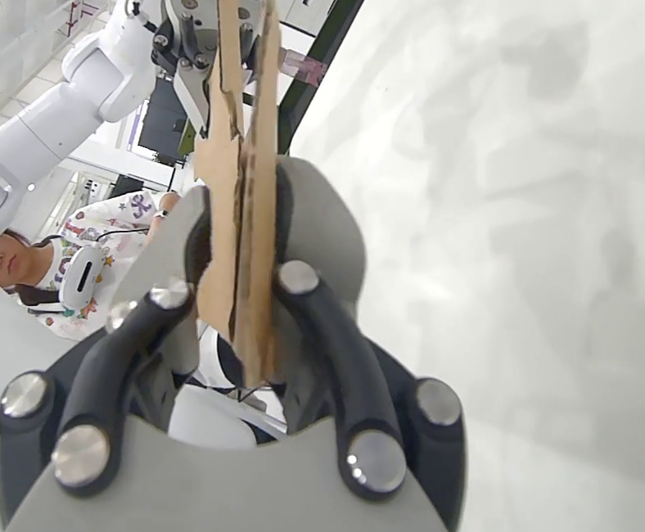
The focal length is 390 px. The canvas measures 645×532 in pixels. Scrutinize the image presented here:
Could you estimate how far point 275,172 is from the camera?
0.107m

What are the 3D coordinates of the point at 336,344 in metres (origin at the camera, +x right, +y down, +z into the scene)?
(0.002, 0.014, 0.077)

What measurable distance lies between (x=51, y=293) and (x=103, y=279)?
13.9 centimetres

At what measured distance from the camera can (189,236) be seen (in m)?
0.098

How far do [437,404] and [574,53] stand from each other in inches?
10.77

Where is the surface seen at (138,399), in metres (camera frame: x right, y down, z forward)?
(-0.033, 0.025, 0.072)

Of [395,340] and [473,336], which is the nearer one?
[473,336]

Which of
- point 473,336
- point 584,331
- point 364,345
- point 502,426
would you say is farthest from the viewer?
point 473,336

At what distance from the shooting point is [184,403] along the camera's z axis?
0.527 meters

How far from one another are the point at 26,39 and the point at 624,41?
22.911 ft

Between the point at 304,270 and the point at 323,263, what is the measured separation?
0.010m

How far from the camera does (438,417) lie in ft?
0.244

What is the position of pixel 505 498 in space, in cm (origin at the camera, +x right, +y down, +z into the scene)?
(10.2, 12.9, 25.7)

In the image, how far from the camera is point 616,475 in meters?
0.207

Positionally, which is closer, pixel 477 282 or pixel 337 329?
pixel 337 329

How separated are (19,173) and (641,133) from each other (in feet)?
2.139

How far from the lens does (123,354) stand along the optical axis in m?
0.072

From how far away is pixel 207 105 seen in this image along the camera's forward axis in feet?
0.755

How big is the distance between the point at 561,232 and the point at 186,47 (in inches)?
10.26

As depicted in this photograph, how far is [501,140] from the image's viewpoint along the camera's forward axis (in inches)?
11.61

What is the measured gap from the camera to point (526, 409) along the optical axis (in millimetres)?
254

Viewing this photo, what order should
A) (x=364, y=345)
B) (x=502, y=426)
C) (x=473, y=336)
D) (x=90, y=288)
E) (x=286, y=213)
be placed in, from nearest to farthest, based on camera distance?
(x=364, y=345) → (x=286, y=213) → (x=502, y=426) → (x=473, y=336) → (x=90, y=288)

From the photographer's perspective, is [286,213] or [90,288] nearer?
[286,213]
